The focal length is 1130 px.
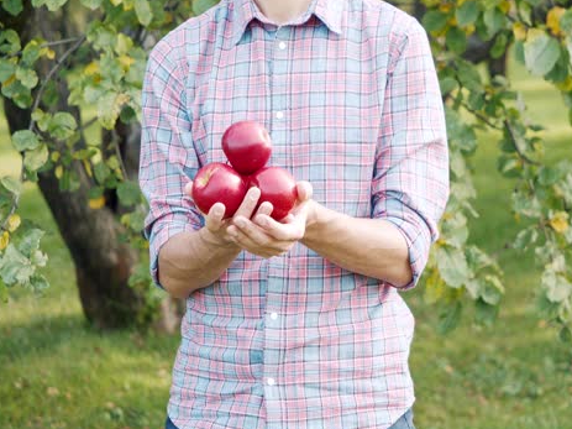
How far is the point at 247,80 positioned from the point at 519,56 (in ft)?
4.95

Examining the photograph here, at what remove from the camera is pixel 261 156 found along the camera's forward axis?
181cm

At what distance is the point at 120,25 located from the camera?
146 inches

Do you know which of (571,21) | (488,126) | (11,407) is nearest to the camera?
(571,21)

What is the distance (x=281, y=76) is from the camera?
202 cm

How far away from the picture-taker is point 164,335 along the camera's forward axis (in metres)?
6.22

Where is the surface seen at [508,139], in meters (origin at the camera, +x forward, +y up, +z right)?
(4.05, 0.27, 0.80)

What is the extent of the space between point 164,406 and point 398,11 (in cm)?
364

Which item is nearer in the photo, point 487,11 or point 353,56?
point 353,56

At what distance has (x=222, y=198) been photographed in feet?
5.69

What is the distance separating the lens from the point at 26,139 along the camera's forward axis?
3.32 m

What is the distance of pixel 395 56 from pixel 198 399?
0.71 meters

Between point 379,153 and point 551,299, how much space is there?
193 cm

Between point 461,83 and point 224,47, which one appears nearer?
point 224,47

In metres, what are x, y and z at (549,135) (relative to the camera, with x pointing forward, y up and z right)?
(16.56, 1.16, 3.87)

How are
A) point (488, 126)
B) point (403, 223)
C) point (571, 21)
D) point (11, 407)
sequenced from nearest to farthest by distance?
point (403, 223) → point (571, 21) → point (488, 126) → point (11, 407)

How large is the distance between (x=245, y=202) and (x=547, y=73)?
201 cm

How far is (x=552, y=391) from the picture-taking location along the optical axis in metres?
5.69

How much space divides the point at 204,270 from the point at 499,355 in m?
4.58

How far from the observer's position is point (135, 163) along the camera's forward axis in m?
5.89

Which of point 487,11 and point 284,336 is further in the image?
point 487,11

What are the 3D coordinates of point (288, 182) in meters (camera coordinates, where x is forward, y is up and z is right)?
(1.71, 0.05, 0.00)

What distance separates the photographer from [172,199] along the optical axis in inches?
80.3
